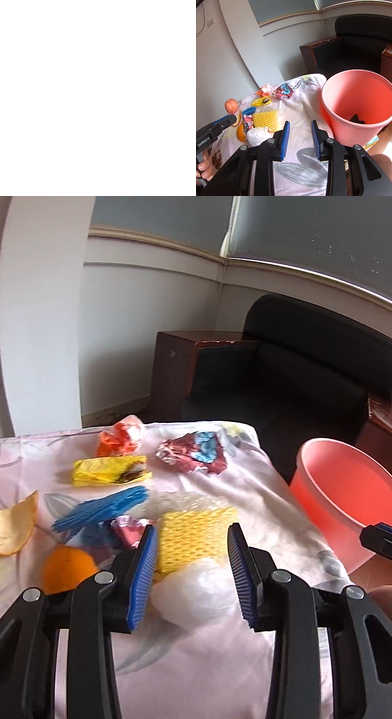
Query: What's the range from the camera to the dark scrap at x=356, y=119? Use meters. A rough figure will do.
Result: The camera depth at the dark scrap at x=356, y=119 is 0.33m.
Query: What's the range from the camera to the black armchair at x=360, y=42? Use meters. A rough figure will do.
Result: The camera depth at the black armchair at x=360, y=42 is 0.60m.
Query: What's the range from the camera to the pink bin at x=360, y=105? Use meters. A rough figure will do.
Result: The camera depth at the pink bin at x=360, y=105 is 0.32m.
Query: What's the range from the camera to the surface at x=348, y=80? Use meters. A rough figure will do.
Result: The camera depth at the surface at x=348, y=80 is 0.28m.
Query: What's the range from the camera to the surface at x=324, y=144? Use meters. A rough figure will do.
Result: The camera depth at the surface at x=324, y=144 is 0.07m.
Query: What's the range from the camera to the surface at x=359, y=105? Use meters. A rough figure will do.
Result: The camera depth at the surface at x=359, y=105 is 0.32m.
